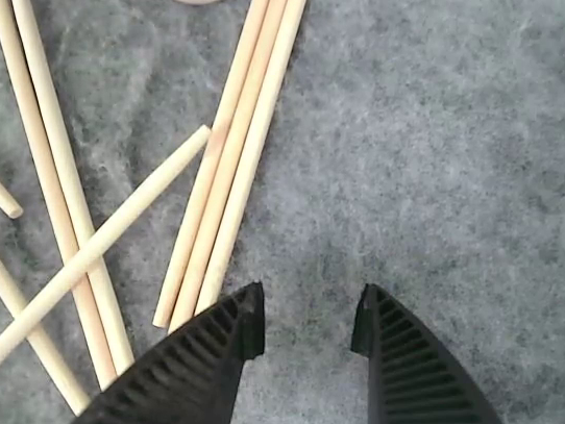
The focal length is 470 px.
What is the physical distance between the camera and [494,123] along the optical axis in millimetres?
137

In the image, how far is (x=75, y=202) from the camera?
0.148 metres

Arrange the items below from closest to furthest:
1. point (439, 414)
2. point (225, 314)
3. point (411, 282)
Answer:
point (439, 414) → point (225, 314) → point (411, 282)

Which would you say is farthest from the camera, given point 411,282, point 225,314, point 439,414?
point 411,282

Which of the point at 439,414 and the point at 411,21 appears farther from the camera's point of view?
the point at 411,21

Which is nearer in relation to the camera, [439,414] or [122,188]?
[439,414]

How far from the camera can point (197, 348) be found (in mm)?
100

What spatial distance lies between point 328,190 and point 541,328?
0.071m

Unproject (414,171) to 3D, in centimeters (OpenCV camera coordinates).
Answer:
(3.9, -1.2, 13.9)

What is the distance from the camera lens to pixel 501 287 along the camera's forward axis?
0.131 meters

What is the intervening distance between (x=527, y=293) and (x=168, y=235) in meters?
0.107

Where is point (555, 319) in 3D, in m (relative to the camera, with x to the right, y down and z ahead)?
(0.075, 0.030, 0.127)

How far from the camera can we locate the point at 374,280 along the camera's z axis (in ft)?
0.447

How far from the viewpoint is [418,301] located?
0.134m

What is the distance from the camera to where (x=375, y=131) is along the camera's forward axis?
142mm

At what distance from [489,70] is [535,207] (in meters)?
0.043

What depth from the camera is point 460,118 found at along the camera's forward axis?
0.454ft

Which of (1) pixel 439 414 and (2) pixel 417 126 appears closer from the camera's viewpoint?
(1) pixel 439 414

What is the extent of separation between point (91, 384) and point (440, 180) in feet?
0.398

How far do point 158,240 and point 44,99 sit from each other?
5.9cm

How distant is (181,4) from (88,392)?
0.411 ft

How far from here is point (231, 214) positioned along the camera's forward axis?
140 millimetres

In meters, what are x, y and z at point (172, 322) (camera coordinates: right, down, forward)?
(-0.033, 0.033, 0.141)
